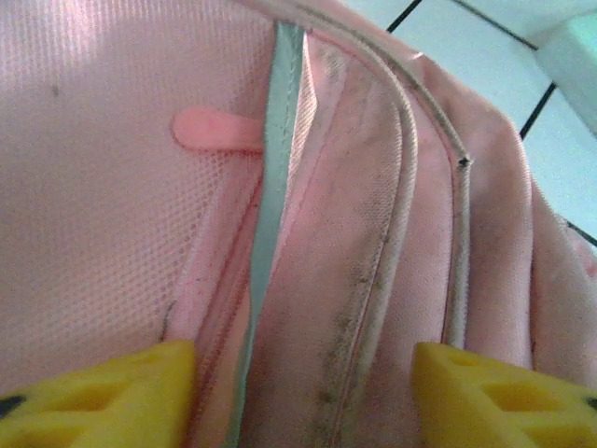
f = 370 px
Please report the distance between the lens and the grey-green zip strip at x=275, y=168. 4.0 inches or so.
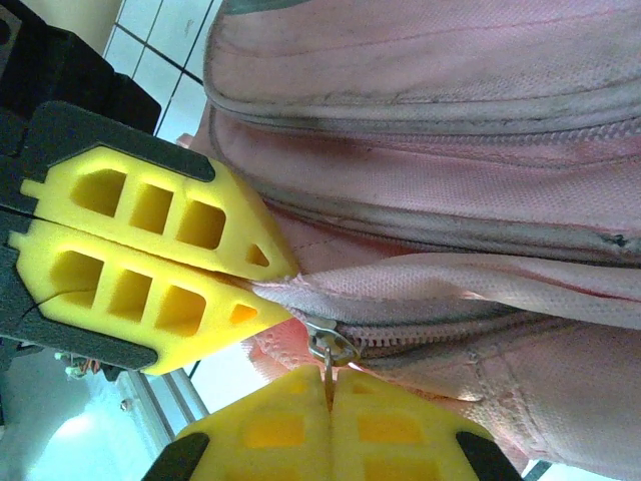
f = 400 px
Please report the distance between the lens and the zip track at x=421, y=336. 3.3 inches or so.
